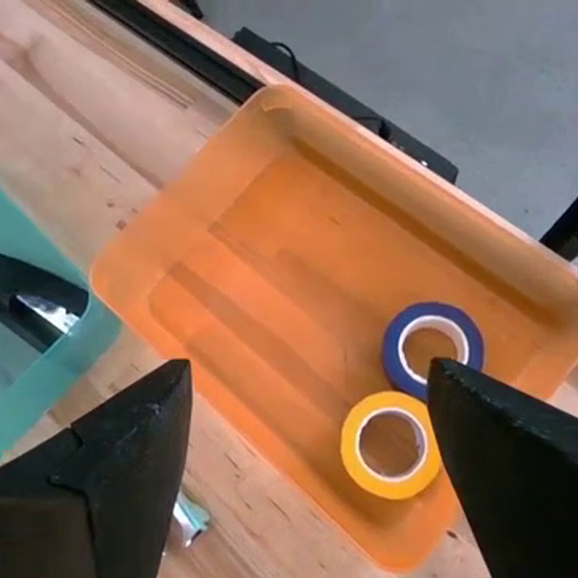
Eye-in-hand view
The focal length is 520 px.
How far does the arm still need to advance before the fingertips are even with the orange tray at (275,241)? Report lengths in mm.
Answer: 279 millimetres
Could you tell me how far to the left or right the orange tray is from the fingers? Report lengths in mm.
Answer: left: 5 millimetres
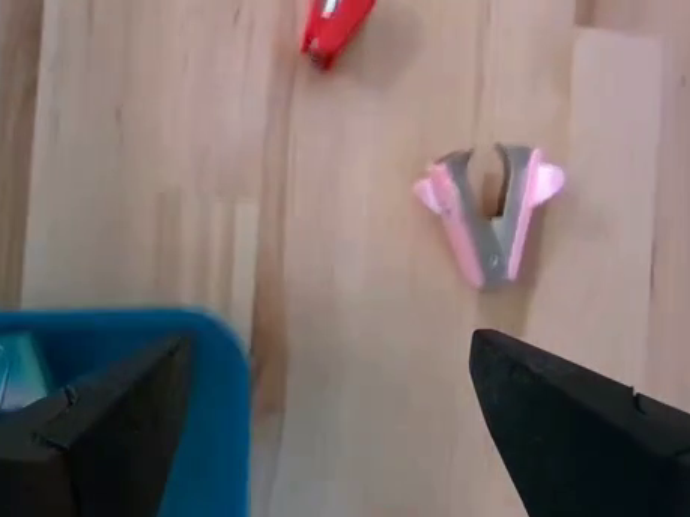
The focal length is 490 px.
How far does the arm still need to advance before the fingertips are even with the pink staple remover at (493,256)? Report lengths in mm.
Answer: 92 millimetres
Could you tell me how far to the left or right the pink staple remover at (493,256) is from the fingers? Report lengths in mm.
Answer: right: 72 millimetres
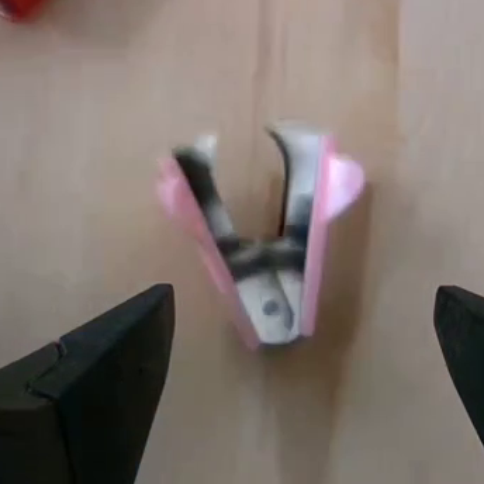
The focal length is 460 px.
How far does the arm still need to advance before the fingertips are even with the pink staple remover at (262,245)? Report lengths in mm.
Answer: 12 millimetres
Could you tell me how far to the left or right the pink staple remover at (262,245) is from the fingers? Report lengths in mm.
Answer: left: 11 millimetres
